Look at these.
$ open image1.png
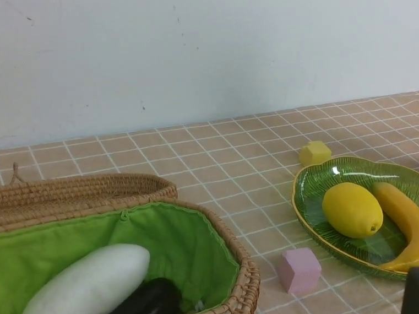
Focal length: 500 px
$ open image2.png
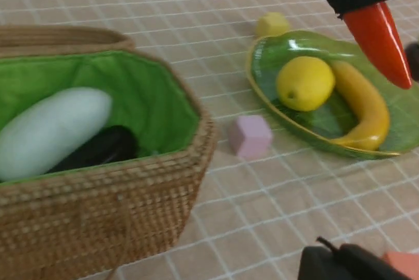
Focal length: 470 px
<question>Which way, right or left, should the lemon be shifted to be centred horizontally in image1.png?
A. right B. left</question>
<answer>B. left</answer>
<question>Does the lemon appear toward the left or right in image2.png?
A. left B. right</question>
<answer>B. right</answer>
